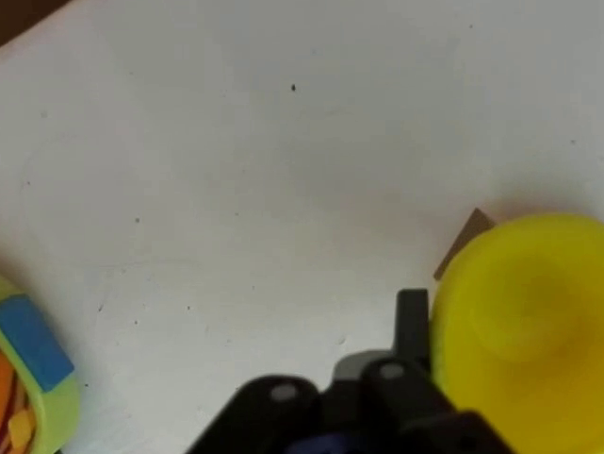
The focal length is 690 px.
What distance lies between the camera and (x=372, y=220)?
0.231 metres

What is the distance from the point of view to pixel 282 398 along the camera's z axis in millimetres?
116

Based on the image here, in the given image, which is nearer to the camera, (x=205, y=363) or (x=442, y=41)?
(x=442, y=41)

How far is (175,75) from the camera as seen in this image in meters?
0.232

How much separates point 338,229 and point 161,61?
0.078 meters

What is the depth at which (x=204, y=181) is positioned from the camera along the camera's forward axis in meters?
0.239

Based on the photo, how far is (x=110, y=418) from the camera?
0.269 m

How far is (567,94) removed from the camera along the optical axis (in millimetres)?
208

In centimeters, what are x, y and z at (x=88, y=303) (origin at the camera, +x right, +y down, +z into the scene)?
(-7.3, 2.7, 25.9)

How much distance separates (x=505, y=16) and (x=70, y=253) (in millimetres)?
166

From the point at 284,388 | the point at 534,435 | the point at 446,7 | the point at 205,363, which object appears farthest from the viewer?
the point at 205,363

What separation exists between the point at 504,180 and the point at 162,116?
0.372ft

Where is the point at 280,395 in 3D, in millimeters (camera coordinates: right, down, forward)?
(-3, 28, 117)

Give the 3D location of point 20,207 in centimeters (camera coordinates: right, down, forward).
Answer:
(-9.4, -0.7, 25.4)

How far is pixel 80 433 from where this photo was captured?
0.897 feet

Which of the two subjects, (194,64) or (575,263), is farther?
(194,64)

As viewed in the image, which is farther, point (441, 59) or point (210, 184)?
point (210, 184)

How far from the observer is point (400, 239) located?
0.230 meters

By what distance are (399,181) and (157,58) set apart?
0.086m

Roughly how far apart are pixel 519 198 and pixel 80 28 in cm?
15.0

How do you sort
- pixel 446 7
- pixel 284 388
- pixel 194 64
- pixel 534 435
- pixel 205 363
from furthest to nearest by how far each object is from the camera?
pixel 205 363
pixel 194 64
pixel 446 7
pixel 534 435
pixel 284 388

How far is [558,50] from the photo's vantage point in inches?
8.08

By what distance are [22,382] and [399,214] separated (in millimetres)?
130
